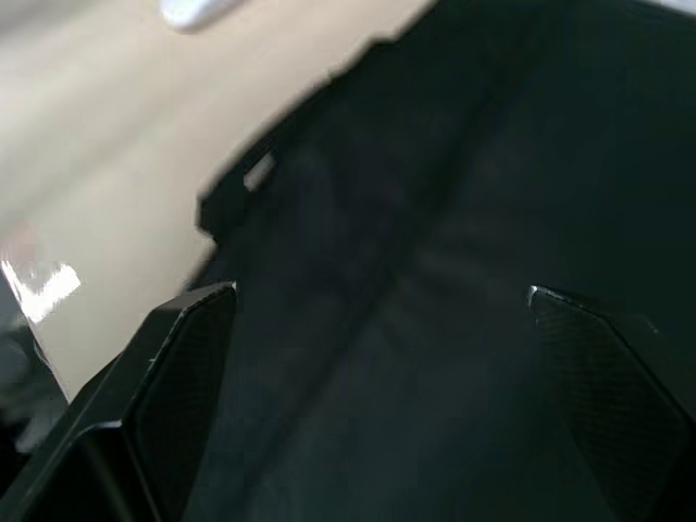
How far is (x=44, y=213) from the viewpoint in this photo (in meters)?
0.29

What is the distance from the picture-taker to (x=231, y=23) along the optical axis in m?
0.36

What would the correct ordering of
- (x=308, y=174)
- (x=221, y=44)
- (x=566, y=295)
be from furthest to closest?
1. (x=221, y=44)
2. (x=308, y=174)
3. (x=566, y=295)

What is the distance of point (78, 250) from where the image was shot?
267 mm

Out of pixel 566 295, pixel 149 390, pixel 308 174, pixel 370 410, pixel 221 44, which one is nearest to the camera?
pixel 149 390

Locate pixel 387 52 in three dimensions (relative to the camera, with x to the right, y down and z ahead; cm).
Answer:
(2.8, -15.0, 31.0)

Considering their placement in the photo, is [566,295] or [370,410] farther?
[370,410]

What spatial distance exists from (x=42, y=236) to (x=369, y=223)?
215mm

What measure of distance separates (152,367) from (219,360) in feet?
0.08

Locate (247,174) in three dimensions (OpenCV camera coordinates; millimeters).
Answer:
(-66, -55, 276)

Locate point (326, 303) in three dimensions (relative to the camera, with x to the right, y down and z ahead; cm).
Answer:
(-1.2, 2.5, 23.6)

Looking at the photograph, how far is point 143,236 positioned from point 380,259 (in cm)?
14.7

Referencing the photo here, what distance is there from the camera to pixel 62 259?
0.27 metres

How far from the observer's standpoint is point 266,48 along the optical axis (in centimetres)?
33.6

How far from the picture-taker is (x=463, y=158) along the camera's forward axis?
0.27 meters

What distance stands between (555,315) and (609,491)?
0.110ft

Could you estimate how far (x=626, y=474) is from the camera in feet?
0.23

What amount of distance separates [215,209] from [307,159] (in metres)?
0.07

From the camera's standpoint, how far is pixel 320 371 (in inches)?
8.74

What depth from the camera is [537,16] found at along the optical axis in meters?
0.31

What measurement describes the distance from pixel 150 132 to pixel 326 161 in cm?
14.0

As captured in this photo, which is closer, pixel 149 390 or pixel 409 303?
pixel 149 390

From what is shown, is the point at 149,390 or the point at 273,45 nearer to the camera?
the point at 149,390
